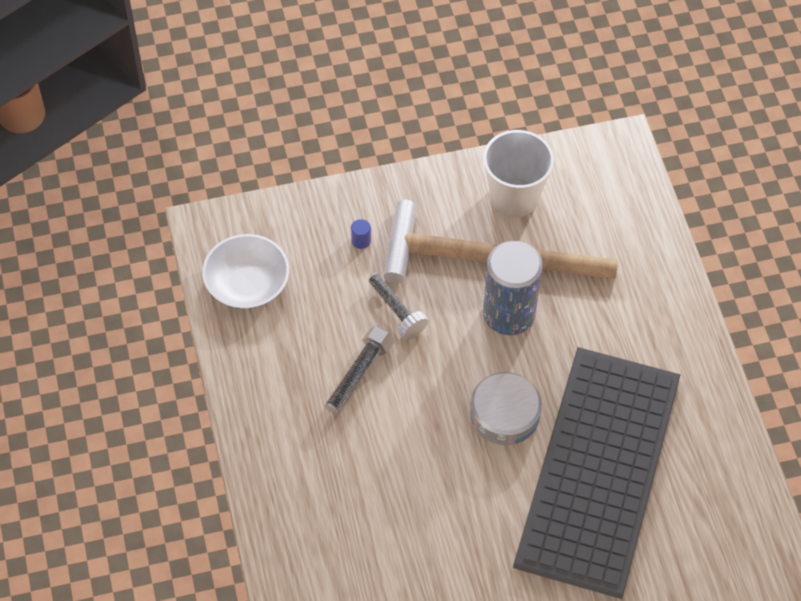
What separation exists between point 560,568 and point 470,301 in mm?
377

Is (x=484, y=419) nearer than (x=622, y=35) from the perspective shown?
Yes

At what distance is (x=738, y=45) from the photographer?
366.7 centimetres

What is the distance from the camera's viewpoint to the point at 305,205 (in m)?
2.366

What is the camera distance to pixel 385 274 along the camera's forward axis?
7.516 feet

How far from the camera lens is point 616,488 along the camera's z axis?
2.144 meters

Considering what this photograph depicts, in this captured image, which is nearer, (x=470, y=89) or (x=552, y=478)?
(x=552, y=478)

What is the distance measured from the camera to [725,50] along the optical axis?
3.661 meters

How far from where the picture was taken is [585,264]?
7.530 feet

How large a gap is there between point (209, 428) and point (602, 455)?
1197mm

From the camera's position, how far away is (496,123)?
3.564 metres

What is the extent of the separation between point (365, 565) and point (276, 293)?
0.368m

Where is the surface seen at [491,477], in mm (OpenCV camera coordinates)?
(108, 209, 2170)

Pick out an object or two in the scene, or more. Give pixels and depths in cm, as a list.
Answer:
- hammer [472, 250]: 230.5 cm
- cylinder [360, 234]: 230.5 cm

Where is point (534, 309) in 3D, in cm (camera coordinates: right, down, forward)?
(16.4, 1.1, 224.0)

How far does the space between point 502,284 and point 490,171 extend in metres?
0.187

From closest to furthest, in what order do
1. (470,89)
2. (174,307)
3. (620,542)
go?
(620,542) → (174,307) → (470,89)

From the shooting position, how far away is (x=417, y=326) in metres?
2.249
